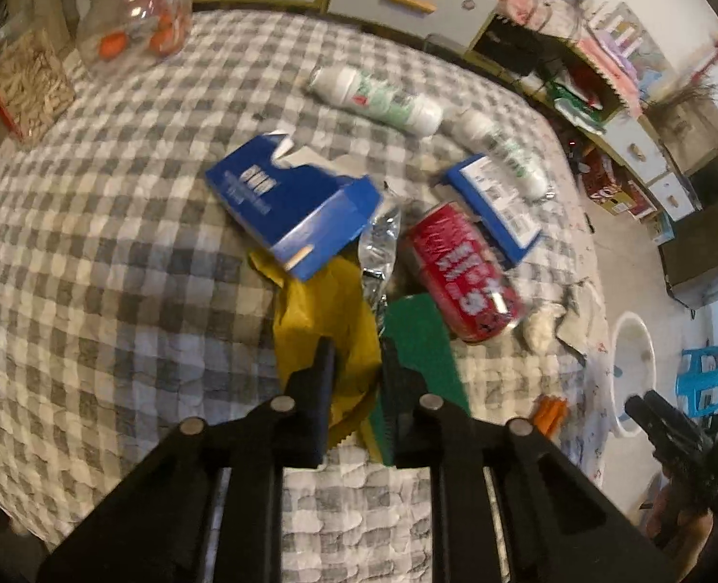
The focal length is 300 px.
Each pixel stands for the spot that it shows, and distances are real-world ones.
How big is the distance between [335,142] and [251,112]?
73mm

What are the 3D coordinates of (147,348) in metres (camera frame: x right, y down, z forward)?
(-0.120, 0.034, 0.137)

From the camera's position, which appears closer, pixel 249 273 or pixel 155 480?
pixel 155 480

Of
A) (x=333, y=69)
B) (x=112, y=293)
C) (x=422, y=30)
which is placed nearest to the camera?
(x=112, y=293)

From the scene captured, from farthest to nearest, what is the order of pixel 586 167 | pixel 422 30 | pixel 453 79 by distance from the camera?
pixel 586 167 > pixel 422 30 > pixel 453 79

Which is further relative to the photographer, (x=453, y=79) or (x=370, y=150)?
(x=453, y=79)

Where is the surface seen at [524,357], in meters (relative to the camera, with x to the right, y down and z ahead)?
(0.132, 0.055, 0.208)

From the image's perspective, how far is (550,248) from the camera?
0.814 feet

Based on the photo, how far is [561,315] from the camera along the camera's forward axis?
22.7 centimetres

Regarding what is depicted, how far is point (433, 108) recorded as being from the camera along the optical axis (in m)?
0.208

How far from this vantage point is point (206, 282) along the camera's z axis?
0.513 ft

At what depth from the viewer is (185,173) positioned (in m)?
0.167

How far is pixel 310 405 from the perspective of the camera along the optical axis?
7.6 centimetres

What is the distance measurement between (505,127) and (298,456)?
373 mm

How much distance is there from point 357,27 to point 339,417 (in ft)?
2.672

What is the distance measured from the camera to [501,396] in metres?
0.194

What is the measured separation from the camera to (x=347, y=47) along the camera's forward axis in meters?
0.250

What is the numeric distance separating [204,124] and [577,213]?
0.420m

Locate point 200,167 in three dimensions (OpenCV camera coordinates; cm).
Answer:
(-10.9, -8.4, 17.1)

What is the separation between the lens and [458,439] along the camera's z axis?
6.2 centimetres

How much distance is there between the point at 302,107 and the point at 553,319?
0.272 metres

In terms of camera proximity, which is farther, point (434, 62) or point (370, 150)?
point (434, 62)
